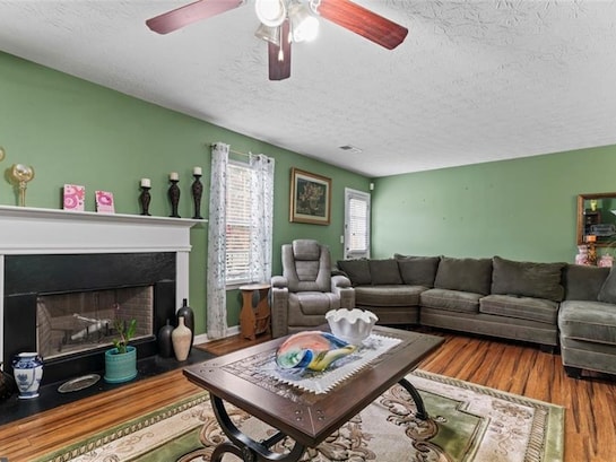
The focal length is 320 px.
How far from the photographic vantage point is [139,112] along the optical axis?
9.32 feet

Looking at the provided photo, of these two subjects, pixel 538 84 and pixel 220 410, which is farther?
pixel 538 84

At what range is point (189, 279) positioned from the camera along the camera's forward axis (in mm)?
3211

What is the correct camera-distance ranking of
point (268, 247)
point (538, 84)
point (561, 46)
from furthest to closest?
point (268, 247) → point (538, 84) → point (561, 46)

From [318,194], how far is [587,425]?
12.1 ft

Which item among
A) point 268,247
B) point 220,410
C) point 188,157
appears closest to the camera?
point 220,410

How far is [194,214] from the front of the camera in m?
3.26

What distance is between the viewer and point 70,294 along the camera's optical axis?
248cm

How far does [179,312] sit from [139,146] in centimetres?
156

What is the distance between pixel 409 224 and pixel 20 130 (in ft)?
17.0

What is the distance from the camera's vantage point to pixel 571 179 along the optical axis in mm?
4308

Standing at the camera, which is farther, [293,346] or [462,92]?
[462,92]

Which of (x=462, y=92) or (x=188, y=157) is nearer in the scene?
(x=462, y=92)

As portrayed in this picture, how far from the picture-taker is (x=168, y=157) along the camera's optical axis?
3064mm

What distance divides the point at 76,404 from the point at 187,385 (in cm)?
69

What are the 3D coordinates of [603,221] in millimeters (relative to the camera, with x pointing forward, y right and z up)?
(4098, 3674, 113)

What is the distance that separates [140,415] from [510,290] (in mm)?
3952

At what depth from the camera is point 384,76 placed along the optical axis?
8.05 ft

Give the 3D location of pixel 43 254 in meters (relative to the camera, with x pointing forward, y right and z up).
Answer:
(2.24, -1.91, -0.17)

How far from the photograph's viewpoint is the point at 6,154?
214cm

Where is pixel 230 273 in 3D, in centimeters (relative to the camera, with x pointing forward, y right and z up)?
(364, -90, -49)

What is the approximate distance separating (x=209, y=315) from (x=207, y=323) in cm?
10

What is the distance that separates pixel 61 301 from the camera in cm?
245
